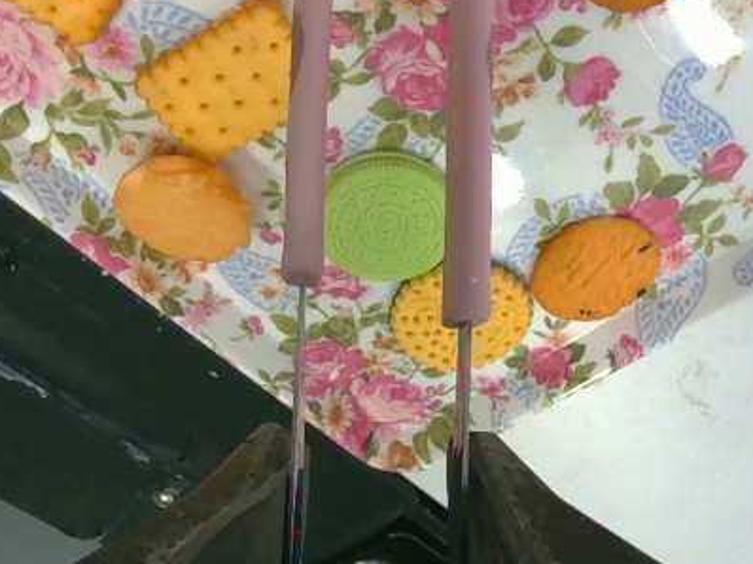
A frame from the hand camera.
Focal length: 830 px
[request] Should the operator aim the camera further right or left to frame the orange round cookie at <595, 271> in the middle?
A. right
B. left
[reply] A.
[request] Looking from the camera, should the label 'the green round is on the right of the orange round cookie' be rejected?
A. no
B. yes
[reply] B.
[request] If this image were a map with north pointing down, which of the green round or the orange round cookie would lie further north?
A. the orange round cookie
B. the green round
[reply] A.
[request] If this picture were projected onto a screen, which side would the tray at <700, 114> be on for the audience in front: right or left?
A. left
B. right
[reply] B.
